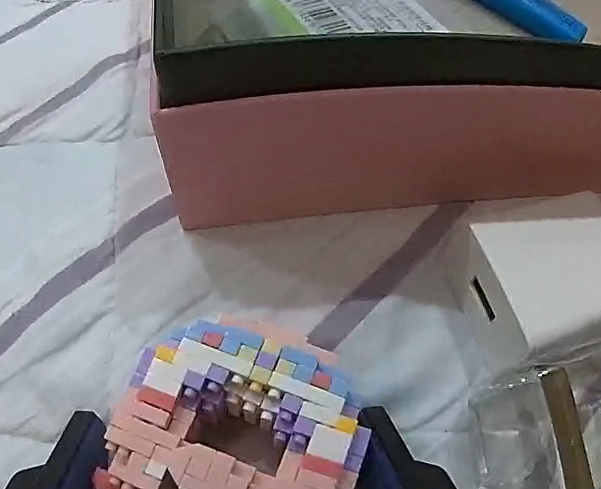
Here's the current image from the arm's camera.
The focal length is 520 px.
Along the camera's viewing axis, point (x=517, y=280) is 0.117 metres out.
Comparing how far point (x=258, y=13) and point (x=169, y=11) are from the camera, the nearer is point (x=169, y=11).
Point (x=571, y=389) has a depth from the camera of 0.111 metres.
Point (x=500, y=289) has a depth from the camera of 0.117 metres.
Point (x=570, y=289) appears at a camera distance of 0.117 metres.
